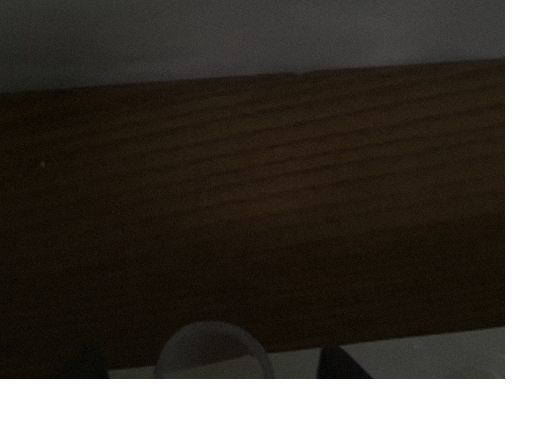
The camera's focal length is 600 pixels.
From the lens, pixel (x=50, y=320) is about 21 cm away.
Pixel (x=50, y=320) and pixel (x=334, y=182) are 12 cm apart.
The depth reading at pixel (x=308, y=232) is 24 cm.
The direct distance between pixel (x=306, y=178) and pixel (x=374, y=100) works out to 5 cm.
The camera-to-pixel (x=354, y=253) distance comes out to 23 cm.
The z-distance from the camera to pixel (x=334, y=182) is 25 cm.
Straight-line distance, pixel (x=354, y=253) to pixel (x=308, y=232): 2 cm.
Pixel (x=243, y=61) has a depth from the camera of 26 cm.
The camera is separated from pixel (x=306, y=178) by 25 cm.
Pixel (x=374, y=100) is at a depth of 27 cm.
